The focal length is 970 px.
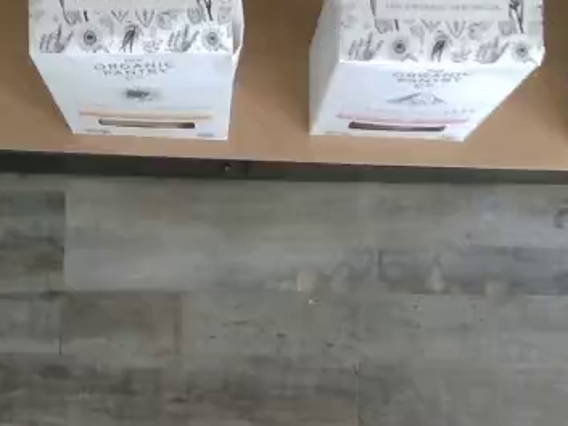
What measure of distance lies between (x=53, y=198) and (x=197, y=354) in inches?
7.01

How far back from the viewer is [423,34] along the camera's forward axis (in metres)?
0.586

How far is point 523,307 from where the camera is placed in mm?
816

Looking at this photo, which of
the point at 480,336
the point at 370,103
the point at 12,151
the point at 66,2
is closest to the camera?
the point at 66,2

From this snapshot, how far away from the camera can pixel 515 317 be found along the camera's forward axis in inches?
32.05

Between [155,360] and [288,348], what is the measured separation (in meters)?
0.111

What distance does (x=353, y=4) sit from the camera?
586 millimetres

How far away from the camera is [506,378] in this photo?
2.635 feet

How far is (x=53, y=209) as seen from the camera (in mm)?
806

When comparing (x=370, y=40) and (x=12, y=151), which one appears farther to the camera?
(x=12, y=151)

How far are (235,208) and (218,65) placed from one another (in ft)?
0.783

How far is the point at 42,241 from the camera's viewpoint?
0.800 meters

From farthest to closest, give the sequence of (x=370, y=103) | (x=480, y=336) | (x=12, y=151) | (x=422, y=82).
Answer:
(x=480, y=336) → (x=12, y=151) → (x=370, y=103) → (x=422, y=82)

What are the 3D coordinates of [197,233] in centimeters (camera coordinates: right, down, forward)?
(-7.3, 1.7, 81.1)

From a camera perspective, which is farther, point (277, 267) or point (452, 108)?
point (277, 267)

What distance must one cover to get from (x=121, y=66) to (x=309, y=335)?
0.306 meters

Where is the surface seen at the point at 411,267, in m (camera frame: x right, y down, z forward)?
(0.106, 0.046, 0.817)

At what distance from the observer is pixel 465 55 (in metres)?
0.586

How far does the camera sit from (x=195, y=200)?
0.817 metres

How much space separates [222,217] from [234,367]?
12.6 cm

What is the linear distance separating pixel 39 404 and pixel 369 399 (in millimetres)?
270

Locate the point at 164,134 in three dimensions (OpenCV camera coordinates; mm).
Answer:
(-90, -59, 735)
